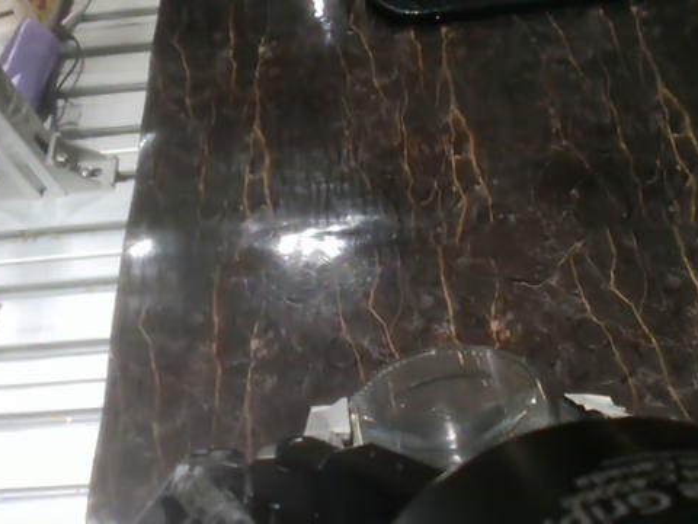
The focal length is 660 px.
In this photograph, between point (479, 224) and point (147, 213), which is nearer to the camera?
point (479, 224)

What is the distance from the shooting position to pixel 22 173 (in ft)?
1.513

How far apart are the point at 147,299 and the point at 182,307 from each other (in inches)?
1.01

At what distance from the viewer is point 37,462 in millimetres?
383

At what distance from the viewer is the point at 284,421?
379 mm

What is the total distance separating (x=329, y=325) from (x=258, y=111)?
190mm

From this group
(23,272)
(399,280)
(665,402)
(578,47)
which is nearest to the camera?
(665,402)

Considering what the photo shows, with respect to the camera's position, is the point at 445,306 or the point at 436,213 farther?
the point at 436,213

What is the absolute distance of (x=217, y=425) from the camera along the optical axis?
0.382m

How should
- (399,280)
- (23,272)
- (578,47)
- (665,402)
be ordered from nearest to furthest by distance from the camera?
(665,402)
(399,280)
(23,272)
(578,47)

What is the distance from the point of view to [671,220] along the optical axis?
42.2 centimetres

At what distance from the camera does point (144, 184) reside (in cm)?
47.8

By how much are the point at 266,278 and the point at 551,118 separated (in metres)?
0.232

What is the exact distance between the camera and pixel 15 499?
1.223ft

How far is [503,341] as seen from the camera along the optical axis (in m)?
0.391

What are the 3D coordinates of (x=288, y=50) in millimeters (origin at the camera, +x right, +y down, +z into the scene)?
(-49, -171, 533)

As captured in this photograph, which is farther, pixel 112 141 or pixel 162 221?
pixel 112 141

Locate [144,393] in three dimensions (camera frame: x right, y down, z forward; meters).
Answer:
(-0.123, 0.079, 0.396)

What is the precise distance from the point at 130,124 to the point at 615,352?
38.3 centimetres

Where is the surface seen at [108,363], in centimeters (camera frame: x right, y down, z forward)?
(-15.0, 6.3, 41.0)

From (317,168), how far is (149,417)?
202 mm

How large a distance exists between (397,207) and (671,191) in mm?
177

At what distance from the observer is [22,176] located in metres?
0.463
